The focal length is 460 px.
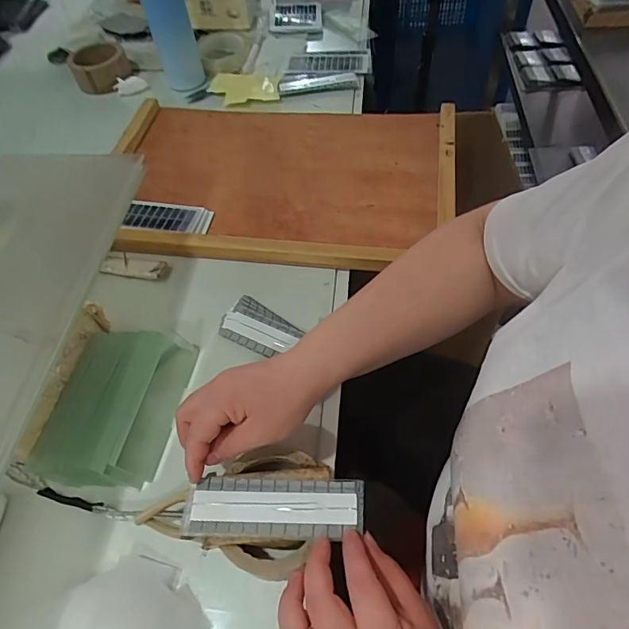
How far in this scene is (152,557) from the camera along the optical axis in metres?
0.369

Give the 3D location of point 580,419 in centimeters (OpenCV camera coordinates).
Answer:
(14.0, 5.5, 24.0)

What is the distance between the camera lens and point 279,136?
0.670 meters

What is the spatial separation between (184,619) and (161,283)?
34.7cm

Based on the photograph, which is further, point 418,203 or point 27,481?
point 418,203

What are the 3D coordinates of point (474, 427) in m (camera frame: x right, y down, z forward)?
(0.109, 0.077, 0.311)

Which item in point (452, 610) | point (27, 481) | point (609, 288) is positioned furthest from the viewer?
point (27, 481)

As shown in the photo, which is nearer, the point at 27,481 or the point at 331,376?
the point at 331,376

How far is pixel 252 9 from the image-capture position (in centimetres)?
88.3

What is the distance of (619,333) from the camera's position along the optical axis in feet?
0.765

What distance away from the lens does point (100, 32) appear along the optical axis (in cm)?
85.4

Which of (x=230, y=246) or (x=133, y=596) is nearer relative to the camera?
(x=133, y=596)

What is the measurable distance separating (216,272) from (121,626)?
0.360 meters

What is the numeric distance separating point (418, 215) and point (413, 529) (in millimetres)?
375

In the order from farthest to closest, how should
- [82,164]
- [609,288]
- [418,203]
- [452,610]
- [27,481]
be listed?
[418,203]
[82,164]
[27,481]
[452,610]
[609,288]

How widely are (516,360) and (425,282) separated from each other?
0.100 metres

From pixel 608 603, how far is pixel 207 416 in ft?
0.847

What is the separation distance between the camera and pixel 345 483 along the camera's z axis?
0.357 m

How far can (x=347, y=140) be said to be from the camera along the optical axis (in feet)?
2.164

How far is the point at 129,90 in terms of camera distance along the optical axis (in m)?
0.773

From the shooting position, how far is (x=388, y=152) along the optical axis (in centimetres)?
63.3

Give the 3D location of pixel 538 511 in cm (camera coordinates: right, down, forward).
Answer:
(12.2, 10.8, 24.9)

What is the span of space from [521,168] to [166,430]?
1.422 meters
